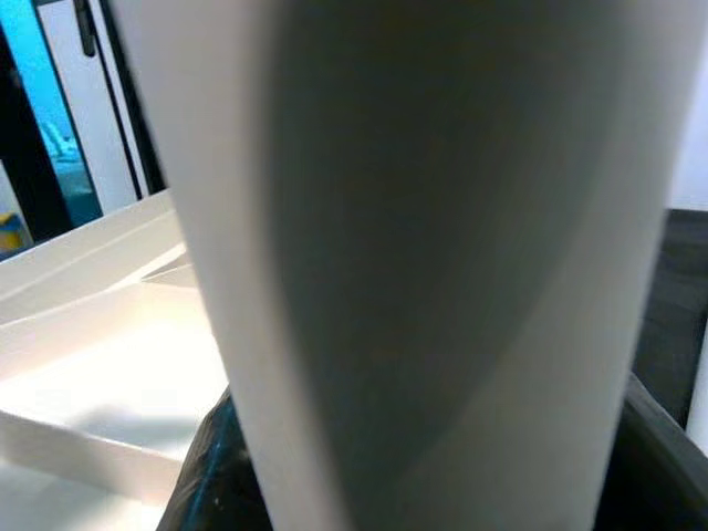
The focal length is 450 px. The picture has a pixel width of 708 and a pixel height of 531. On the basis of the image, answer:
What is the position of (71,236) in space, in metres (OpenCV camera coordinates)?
(-0.208, -0.018, 0.326)

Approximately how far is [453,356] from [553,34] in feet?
0.107

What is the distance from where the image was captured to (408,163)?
4.1 centimetres

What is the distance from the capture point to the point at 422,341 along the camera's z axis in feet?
0.158

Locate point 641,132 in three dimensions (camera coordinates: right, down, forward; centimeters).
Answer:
(4.0, -1.8, 6.3)

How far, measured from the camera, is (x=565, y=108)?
0.042 metres

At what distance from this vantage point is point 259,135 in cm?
4.3

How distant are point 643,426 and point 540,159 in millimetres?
45

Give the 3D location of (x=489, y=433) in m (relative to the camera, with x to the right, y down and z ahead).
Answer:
(0.016, 0.021, 0.054)

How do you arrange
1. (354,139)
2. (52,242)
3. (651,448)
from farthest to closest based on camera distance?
(52,242) → (651,448) → (354,139)

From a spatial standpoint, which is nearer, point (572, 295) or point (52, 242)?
point (572, 295)

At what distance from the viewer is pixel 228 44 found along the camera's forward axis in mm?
41

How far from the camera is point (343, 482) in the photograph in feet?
0.184

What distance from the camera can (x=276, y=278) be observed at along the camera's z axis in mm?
48

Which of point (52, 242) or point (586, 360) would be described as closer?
point (586, 360)

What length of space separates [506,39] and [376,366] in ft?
0.113

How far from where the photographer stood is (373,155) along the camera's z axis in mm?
41

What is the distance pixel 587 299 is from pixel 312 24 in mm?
41

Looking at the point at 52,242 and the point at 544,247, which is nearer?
the point at 544,247

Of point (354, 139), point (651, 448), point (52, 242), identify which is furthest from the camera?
point (52, 242)

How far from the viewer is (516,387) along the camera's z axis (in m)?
0.051
